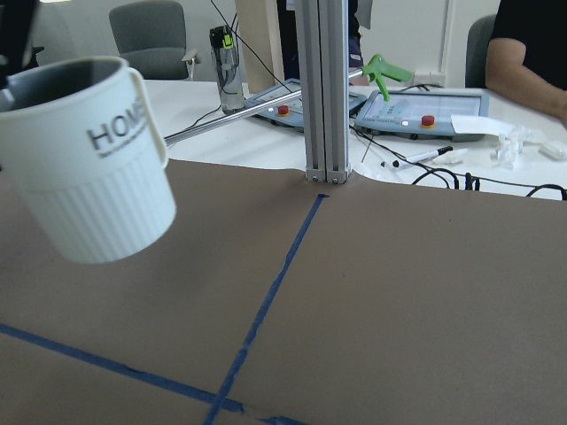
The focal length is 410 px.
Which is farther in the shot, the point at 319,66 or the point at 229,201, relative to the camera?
the point at 229,201

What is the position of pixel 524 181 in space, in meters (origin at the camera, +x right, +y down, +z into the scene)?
(0.454, -0.055, 0.775)

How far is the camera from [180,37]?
2330mm

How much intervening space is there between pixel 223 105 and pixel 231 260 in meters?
0.740

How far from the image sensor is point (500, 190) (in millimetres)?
763

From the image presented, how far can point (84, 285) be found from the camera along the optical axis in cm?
51.9

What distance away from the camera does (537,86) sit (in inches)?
39.28

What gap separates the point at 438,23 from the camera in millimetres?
2136

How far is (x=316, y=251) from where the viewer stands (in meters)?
0.528

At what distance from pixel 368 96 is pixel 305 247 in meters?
0.722

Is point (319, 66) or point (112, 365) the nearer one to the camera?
point (112, 365)

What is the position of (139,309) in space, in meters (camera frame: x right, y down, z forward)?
(-0.169, 0.115, 0.478)

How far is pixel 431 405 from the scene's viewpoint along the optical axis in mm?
355

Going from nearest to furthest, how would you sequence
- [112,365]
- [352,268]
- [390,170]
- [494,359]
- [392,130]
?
[494,359] < [112,365] < [352,268] < [390,170] < [392,130]

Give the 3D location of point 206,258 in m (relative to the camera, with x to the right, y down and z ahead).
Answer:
(-0.102, 0.063, 0.538)

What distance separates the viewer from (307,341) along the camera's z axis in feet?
1.380

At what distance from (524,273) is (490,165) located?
0.428 meters

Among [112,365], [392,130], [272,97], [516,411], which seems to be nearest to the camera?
[516,411]

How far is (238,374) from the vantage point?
1.303 feet

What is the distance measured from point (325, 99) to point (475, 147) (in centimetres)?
48.6

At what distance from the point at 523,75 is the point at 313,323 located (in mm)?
954

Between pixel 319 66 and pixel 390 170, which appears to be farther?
pixel 390 170

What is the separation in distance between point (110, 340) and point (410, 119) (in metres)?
0.803
